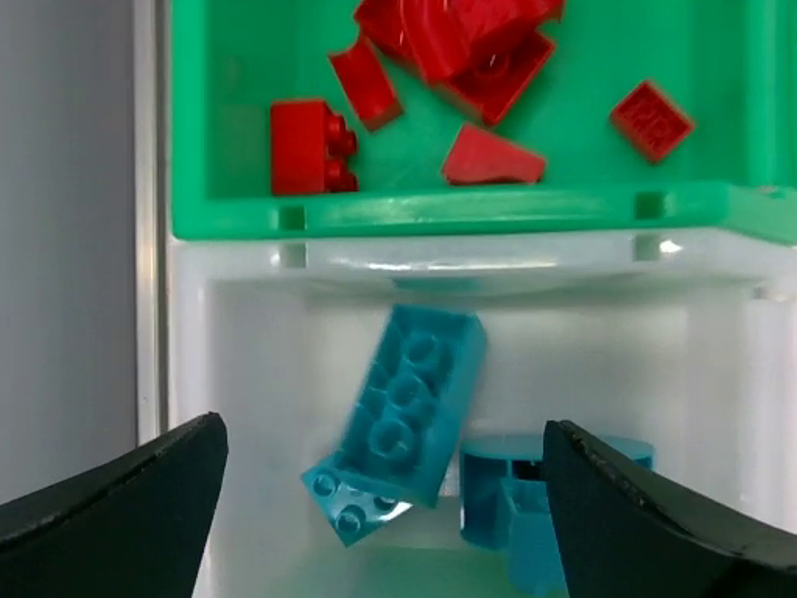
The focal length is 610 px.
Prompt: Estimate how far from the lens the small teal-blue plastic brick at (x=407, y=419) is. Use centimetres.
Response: 20.1 cm

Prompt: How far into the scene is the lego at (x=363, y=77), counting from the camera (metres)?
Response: 0.221 m

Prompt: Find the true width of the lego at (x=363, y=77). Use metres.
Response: 0.016 m

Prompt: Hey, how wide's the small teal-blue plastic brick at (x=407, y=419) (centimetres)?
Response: 3.6 cm

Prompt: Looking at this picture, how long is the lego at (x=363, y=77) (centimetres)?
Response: 3.0 cm

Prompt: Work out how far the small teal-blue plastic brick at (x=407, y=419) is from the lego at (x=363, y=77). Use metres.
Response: 0.125 m

